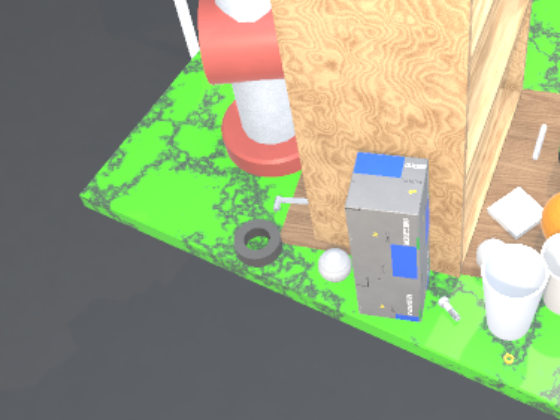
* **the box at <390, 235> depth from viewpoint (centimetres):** 93.3
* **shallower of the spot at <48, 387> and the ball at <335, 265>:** ball at <335, 265>
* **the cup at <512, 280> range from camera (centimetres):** 102.8
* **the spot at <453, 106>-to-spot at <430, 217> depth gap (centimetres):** 16.1
